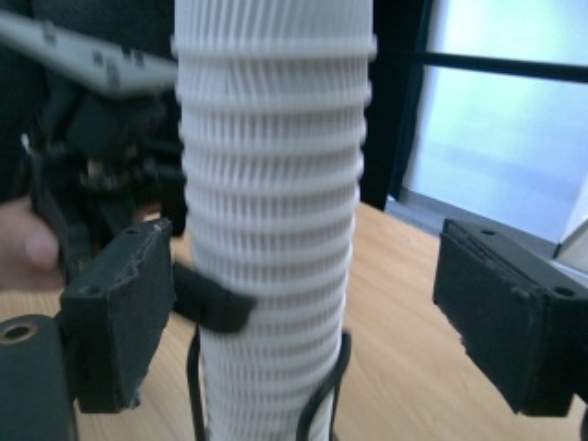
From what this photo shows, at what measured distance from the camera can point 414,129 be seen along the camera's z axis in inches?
72.48

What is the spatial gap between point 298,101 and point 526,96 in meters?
1.700

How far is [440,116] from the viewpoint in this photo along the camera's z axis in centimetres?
178.2

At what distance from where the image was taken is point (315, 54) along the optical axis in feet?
0.418

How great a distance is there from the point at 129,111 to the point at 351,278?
14.72 inches

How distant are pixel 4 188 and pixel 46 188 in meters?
1.166

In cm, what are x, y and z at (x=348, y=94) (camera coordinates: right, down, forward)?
(1.9, -4.4, 14.1)

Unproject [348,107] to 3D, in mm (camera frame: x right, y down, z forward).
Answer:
(19, -40, 143)

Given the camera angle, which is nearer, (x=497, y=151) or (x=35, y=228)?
(x=35, y=228)

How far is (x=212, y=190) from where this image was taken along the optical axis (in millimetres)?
152

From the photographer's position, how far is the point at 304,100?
133 millimetres

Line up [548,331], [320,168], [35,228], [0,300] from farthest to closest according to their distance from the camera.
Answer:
[0,300] → [35,228] → [320,168] → [548,331]

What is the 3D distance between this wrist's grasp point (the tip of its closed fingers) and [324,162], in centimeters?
4.5

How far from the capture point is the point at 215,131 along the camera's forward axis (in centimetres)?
14.1

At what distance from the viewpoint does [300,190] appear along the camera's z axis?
0.147 meters

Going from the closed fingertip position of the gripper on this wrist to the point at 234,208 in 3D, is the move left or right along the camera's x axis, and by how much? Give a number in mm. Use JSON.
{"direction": "left", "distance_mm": 25}

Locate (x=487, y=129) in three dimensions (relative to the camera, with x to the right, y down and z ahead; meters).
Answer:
(0.784, -0.370, 1.666)

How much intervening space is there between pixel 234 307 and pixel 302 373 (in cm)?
5.6

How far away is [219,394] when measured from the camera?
0.207 meters

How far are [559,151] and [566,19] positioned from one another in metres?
0.447

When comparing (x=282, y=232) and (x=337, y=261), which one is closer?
(x=282, y=232)

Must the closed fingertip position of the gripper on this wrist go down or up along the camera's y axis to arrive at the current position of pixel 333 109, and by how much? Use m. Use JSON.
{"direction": "up", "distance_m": 0.045}

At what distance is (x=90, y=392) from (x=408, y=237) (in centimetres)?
56.2

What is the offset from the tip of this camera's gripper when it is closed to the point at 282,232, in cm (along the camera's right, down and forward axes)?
(-0.7, -0.2, 4.2)

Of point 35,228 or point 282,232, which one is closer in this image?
point 282,232

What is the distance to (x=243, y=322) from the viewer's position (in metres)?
0.172

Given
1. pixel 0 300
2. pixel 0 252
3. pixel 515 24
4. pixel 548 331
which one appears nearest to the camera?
pixel 548 331
